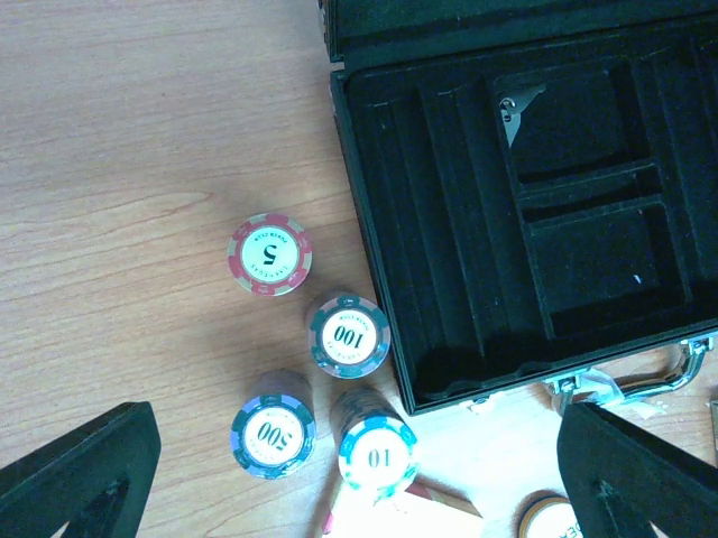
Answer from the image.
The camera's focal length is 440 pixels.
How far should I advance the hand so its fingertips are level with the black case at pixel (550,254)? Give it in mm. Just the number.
196

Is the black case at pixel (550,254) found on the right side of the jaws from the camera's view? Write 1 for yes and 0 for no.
1

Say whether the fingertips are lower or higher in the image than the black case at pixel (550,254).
lower

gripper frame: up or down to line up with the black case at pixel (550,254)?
down

